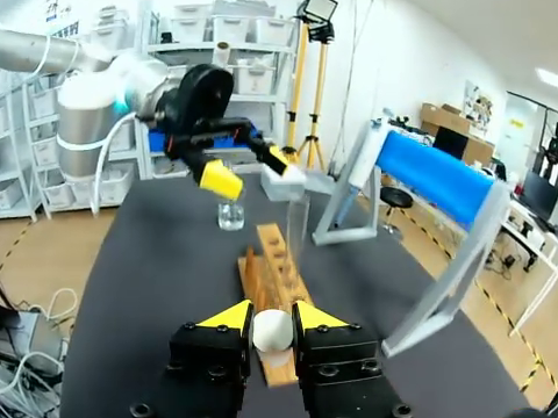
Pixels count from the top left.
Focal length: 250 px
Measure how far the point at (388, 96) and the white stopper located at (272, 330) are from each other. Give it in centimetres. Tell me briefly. About 322 cm.
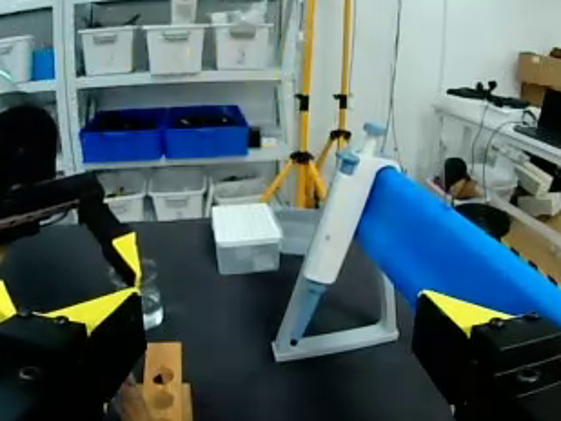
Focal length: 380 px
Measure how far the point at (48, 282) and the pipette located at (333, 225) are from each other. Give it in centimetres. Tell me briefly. About 51 cm.
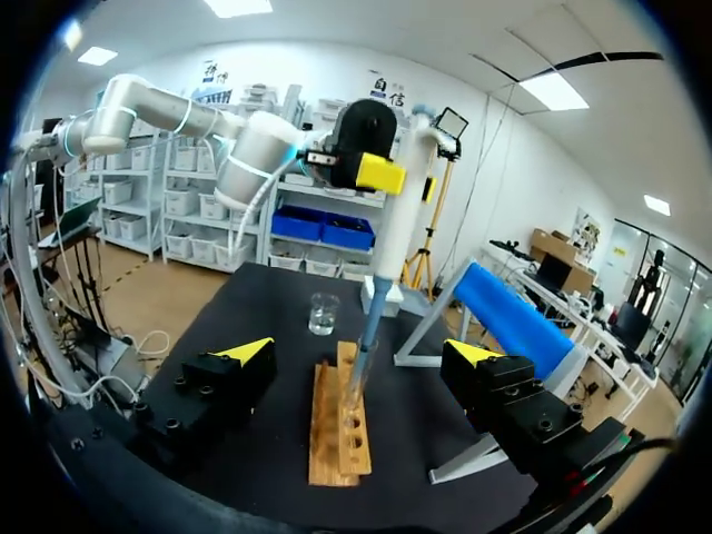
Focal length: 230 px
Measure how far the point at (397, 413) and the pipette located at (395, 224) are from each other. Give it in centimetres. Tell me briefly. About 35 cm.
